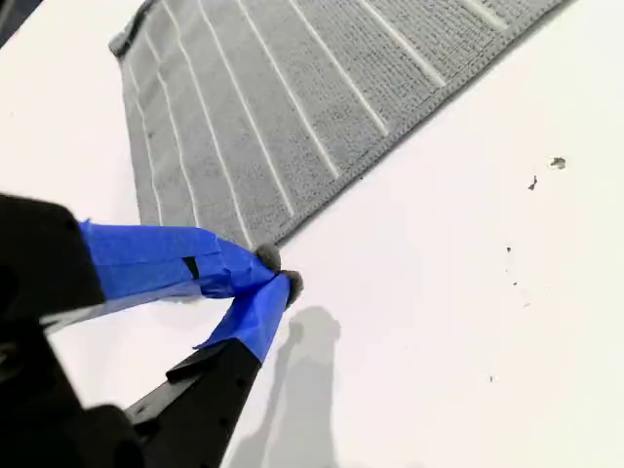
The depth gap between the surface at (522, 295) and the farther surface at (86, 359) is 13.0 centimeters.
The depth gap between the surface at (517, 114) and the farther surface at (167, 35) is 16.3 centimeters.
The depth gap between the surface at (517, 295) and the farther surface at (188, 129) is 13.4 centimeters.
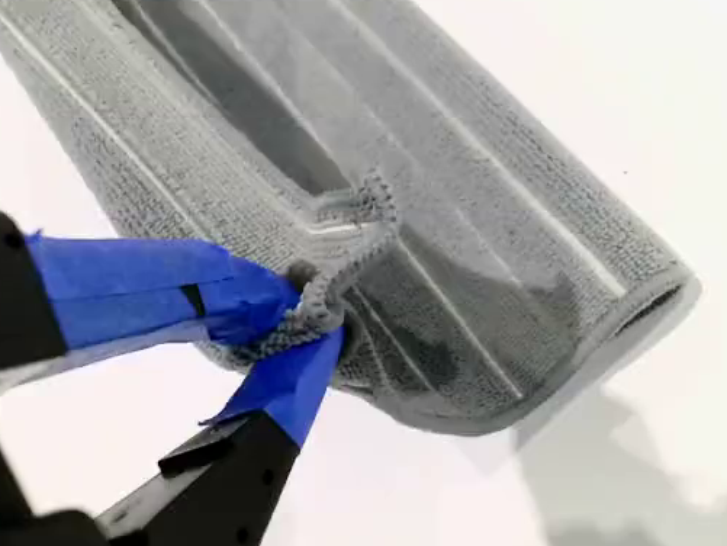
The depth gap between the surface at (543, 111) and the farther surface at (308, 487) is 7.1 centimeters.
The depth gap between the surface at (524, 6) and the farther surface at (369, 530) is 6.4 centimeters.
